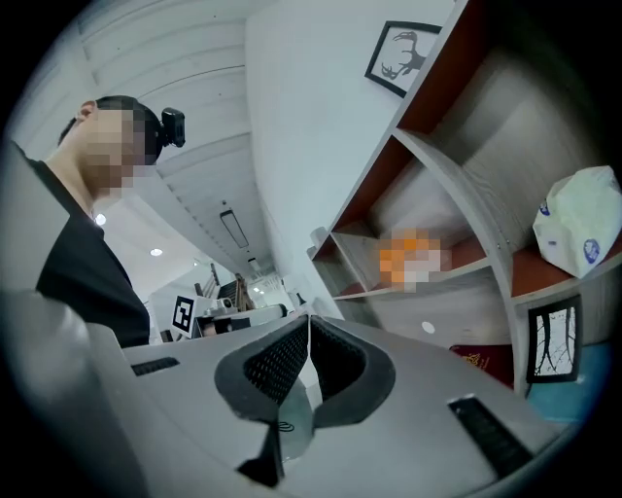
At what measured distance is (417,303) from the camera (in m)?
0.385

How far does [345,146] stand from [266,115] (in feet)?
2.667

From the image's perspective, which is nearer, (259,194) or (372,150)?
(372,150)

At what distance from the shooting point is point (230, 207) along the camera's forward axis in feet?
7.416

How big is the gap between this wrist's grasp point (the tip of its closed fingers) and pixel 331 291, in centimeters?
59.8

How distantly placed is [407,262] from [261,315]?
10.16 inches

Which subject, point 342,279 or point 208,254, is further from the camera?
point 208,254

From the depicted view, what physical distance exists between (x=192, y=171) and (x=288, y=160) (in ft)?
4.846

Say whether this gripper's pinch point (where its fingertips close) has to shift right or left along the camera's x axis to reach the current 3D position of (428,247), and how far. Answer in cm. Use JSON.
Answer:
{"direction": "right", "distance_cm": 21.8}

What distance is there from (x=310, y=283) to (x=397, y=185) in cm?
130.5

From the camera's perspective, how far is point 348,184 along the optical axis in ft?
1.513

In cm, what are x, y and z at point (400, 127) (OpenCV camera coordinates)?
(12.6, -16.5, 15.4)

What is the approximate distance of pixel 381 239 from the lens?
43.8 centimetres

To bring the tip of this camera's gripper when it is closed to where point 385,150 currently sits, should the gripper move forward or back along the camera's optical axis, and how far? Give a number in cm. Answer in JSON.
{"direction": "forward", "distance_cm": 8.5}

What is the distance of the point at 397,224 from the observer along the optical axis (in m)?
0.364

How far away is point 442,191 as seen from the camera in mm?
225

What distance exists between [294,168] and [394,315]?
865mm

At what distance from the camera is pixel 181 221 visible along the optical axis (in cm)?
171.8

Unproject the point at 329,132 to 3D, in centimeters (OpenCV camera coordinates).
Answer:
(6.3, -37.7, 41.9)

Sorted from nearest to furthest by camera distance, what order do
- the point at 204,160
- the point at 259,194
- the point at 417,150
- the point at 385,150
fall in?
1. the point at 417,150
2. the point at 385,150
3. the point at 204,160
4. the point at 259,194

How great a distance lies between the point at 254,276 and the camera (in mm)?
5318

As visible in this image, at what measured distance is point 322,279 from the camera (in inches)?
27.11

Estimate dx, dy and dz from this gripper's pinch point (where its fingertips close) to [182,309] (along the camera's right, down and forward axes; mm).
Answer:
(-194, 47, 68)

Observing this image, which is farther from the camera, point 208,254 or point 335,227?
point 208,254

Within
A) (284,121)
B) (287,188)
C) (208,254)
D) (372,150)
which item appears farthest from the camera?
(208,254)

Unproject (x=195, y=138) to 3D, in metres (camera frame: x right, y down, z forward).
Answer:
(-1.087, -1.009, 0.986)

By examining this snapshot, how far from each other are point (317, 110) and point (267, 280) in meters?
5.449
